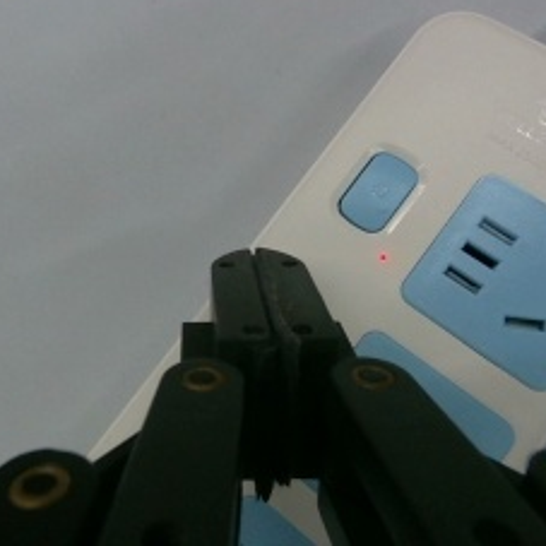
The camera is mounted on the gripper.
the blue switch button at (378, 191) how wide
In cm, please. Somewhere near 1.1 cm.
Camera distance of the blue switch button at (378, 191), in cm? Looks like 11.5 cm.
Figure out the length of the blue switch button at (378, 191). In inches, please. I make the blue switch button at (378, 191) about 0.7 in.
